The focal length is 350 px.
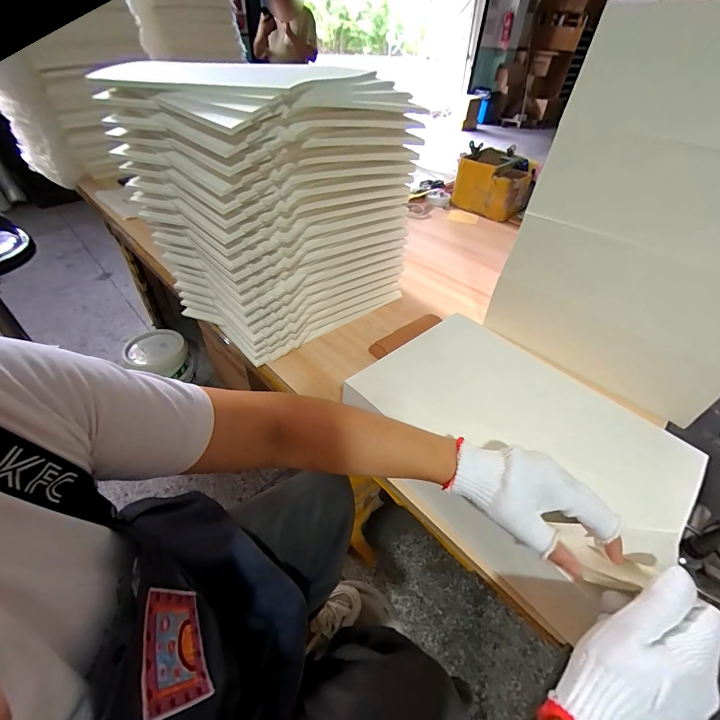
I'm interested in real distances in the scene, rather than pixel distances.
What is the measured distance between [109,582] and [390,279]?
662 millimetres

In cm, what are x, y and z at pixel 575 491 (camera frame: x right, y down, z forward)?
(18.7, 11.4, 30.0)

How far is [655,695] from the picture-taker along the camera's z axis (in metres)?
0.225

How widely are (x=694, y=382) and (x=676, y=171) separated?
0.308 m

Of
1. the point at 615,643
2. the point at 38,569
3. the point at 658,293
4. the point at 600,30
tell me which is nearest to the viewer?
the point at 38,569

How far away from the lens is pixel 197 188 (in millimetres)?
438

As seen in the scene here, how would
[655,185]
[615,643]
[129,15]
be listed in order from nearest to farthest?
[615,643] → [655,185] → [129,15]

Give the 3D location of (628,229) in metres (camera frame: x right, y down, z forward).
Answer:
(0.405, -0.197, 0.521)

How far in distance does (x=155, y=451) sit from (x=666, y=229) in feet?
2.273

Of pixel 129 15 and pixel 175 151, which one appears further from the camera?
pixel 129 15

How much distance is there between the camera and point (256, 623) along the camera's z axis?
494 millimetres

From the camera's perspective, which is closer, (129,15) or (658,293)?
(658,293)

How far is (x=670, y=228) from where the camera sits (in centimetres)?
49.5

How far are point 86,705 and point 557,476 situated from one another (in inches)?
14.36

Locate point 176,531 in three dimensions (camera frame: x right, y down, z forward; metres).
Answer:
(-0.273, 0.255, 0.514)

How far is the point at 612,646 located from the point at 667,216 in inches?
21.32

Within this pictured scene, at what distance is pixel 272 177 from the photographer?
424 millimetres

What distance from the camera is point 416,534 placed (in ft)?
4.065

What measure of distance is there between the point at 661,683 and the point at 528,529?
11.4 centimetres

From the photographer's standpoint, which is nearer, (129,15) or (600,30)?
(600,30)

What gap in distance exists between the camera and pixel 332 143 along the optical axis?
46.8cm

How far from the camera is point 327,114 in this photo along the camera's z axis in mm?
438

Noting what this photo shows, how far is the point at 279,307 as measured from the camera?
572 mm
